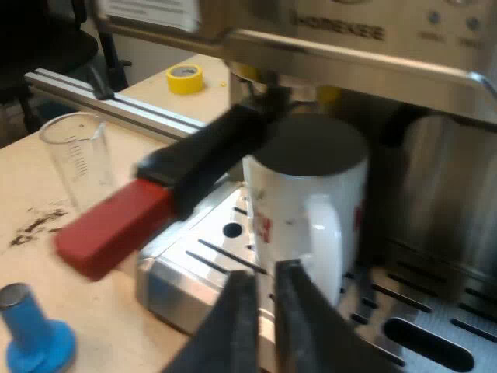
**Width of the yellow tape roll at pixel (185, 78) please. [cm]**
The true width of the yellow tape roll at pixel (185, 78) is 5.8 cm.

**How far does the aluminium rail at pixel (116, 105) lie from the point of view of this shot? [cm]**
The distance from the camera to the aluminium rail at pixel (116, 105) is 65.0 cm.

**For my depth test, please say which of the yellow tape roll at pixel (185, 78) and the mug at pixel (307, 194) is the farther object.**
Depth comparison of the yellow tape roll at pixel (185, 78) and the mug at pixel (307, 194): the farther is the yellow tape roll.

